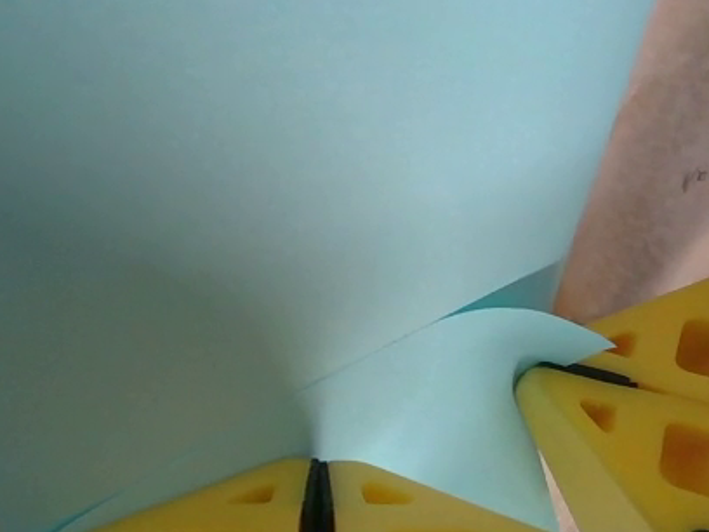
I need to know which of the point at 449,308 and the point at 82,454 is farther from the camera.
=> point at 449,308
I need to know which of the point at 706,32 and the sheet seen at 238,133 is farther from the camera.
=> point at 706,32
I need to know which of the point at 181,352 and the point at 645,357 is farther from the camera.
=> point at 645,357
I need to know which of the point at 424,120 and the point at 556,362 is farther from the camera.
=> point at 556,362
